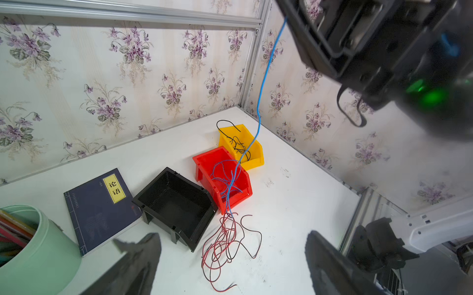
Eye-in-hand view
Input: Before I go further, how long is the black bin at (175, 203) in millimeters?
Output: 184
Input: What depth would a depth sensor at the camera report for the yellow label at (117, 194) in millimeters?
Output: 462
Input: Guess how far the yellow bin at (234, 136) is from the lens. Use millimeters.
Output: 693
